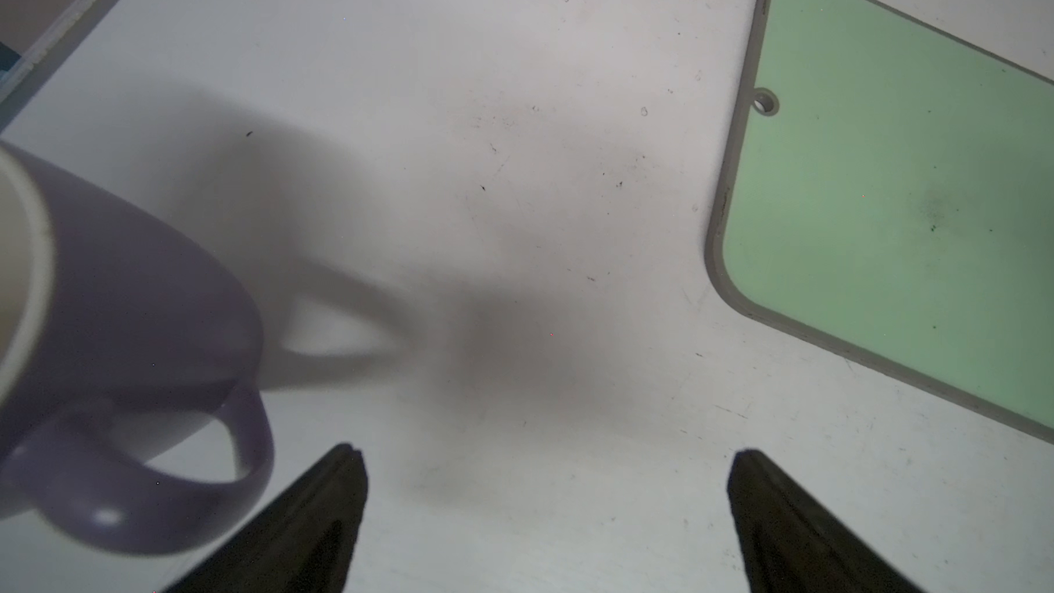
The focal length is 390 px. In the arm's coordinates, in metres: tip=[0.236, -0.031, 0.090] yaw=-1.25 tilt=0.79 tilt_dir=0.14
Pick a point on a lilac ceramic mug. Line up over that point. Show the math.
Lilac ceramic mug: at (129, 324)
Spot straight below the gripper: (522, 426)
Offset right in the image ≈ -0.100 m
Offset up in the image ≈ 0.031 m
Image right, in the arm's axes = (cos(yaw), sin(yaw)) = (cos(-1.25), sin(-1.25)) = (0.315, -0.949)
Image up, in the arm's axes = (-sin(yaw), cos(yaw)) = (0.949, 0.315)
Move = offset right · image right + offset up · image up = -0.100 · (0.315, -0.949) + 0.031 · (0.949, 0.315) = (-0.002, 0.105) m
Goal = tip + move = (0.236, -0.031) + (-0.002, 0.105) = (0.234, 0.074) m
Distance to move = √((-0.002)² + 0.105²) = 0.105 m
Lined up already (within 0.02 m)? 0.105 ≥ 0.02, so no
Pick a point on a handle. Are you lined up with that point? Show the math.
Handle: at (122, 506)
Spot straight below the gripper: (522, 426)
Offset right in the image ≈ -0.082 m
Offset up in the image ≈ -0.001 m
Image right, in the arm's axes = (cos(yaw), sin(yaw)) = (cos(-1.25), sin(-1.25)) = (0.315, -0.949)
Image up, in the arm's axes = (-sin(yaw), cos(yaw)) = (0.949, 0.315)
Move = offset right · image right + offset up · image up = -0.082 · (0.315, -0.949) + (-0.001) · (0.949, 0.315) = (-0.027, 0.078) m
Goal = tip + move = (0.236, -0.031) + (-0.027, 0.078) = (0.209, 0.047) m
Distance to move = √((-0.027)² + 0.078²) = 0.083 m
Lined up (within 0.02 m)? 0.083 ≥ 0.02, so no
